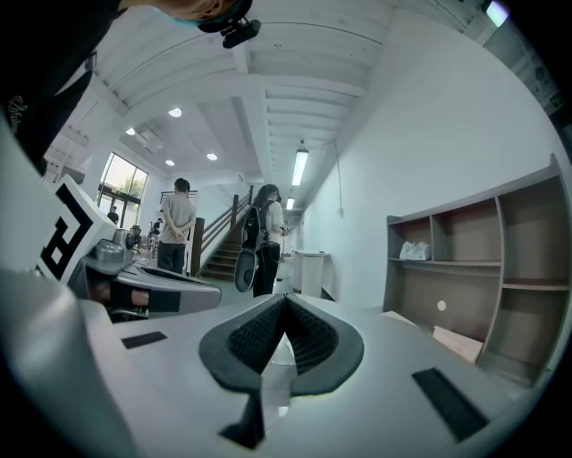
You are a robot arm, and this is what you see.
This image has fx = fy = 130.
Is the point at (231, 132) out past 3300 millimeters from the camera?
no

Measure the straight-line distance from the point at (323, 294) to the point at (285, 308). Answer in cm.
about 245.3 centimeters

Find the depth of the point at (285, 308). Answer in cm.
about 9.5 centimeters

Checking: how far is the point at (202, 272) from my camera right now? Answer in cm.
about 274.0 centimeters

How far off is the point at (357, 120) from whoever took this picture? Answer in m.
about 1.232 meters

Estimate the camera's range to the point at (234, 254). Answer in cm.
about 341.7 centimeters

